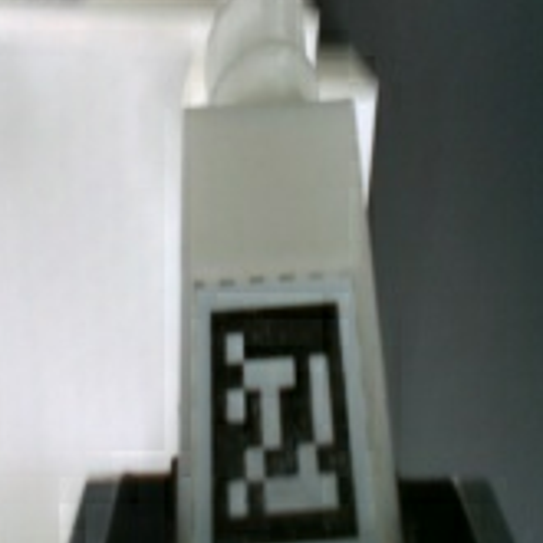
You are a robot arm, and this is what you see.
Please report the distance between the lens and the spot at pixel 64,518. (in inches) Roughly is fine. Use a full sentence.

Along the camera's viewing axis, the spot at pixel 64,518 is 9 in out.

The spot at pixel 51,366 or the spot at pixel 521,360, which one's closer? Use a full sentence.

Comparing the spot at pixel 521,360 with the spot at pixel 51,366, the nearer to the camera is the spot at pixel 51,366.

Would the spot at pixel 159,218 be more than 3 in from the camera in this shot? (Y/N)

Y.

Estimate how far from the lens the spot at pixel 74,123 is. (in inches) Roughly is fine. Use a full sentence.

The camera is separated from the spot at pixel 74,123 by 7 in.

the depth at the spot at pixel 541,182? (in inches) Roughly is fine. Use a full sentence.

The estimated depth of the spot at pixel 541,182 from the camera is 9 in.

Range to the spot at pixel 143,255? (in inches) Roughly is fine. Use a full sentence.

The range from the camera to the spot at pixel 143,255 is 8 in.

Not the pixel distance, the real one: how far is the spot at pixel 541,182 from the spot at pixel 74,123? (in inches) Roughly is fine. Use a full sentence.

The real-world distance between the spot at pixel 541,182 and the spot at pixel 74,123 is approximately 7 in.

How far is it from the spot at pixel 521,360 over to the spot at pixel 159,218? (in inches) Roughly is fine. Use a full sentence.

The Euclidean distance from the spot at pixel 521,360 to the spot at pixel 159,218 measures 6 in.

